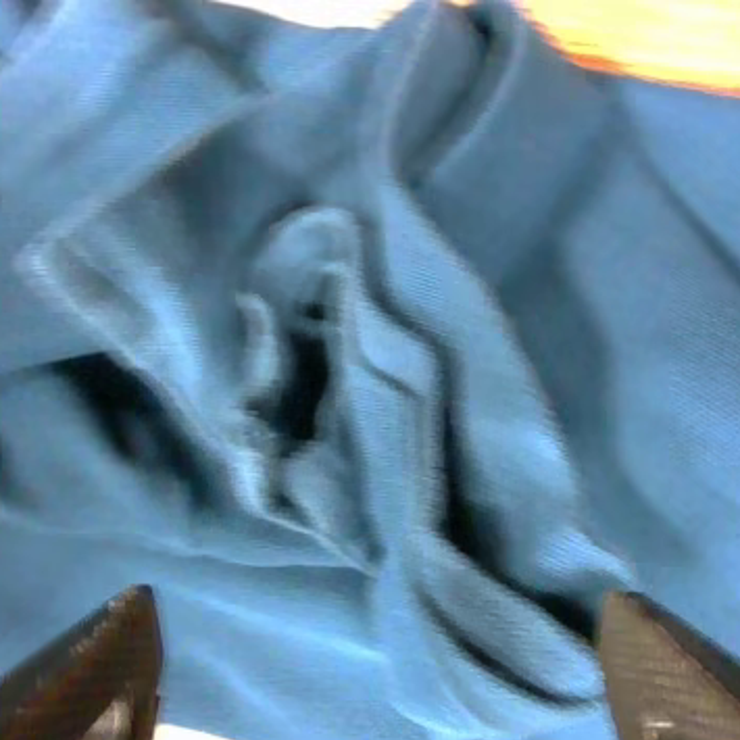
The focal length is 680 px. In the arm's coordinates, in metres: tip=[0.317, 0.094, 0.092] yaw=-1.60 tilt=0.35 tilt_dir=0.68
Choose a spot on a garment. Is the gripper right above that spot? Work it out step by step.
Garment: at (395, 334)
Going straight down, the gripper lands at: (458, 487)
Gap right in the image: about -0.015 m
Gap up in the image: about 0.034 m
Image right, in the arm's axes = (cos(yaw), sin(yaw)) = (cos(-1.60), sin(-1.60)) = (-0.029, -1.000)
Image up, in the arm's axes = (-sin(yaw), cos(yaw)) = (1.000, -0.029)
Move = gap right * image right + gap up * image up = -0.015 * (-0.029, -1.000) + 0.034 * (1.000, -0.029) = (0.034, 0.014) m
Goal = tip + move = (0.317, 0.094) + (0.034, 0.014) = (0.351, 0.108) m
Length of the move = sqrt(0.034^2 + 0.014^2) = 0.037 m
Lined up (within 0.02 m)? 0.037 >= 0.02, so no
